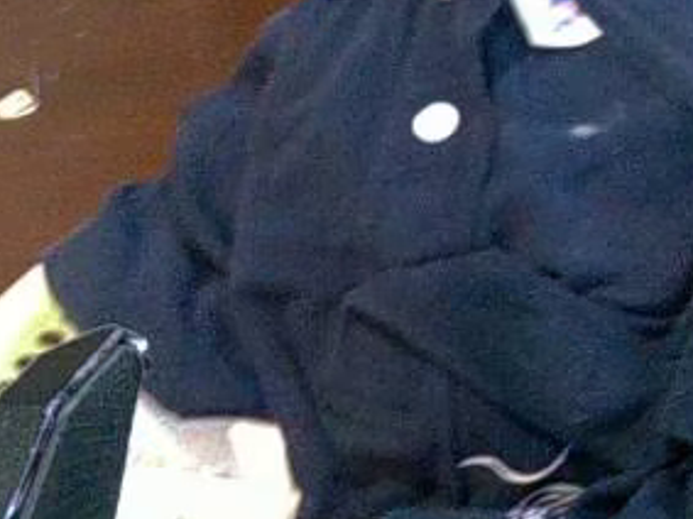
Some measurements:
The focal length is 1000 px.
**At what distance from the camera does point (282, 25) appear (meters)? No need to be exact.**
Looks like 0.33 meters.

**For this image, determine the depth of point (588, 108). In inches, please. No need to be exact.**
Approximately 10 inches.

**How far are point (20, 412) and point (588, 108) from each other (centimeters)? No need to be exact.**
Around 21 centimeters, point to point.

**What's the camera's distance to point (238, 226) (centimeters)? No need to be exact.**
The camera is 31 centimeters from point (238, 226).

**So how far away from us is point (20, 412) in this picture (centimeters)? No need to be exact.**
Roughly 9 centimeters.

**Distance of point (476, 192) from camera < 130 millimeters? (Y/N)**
N

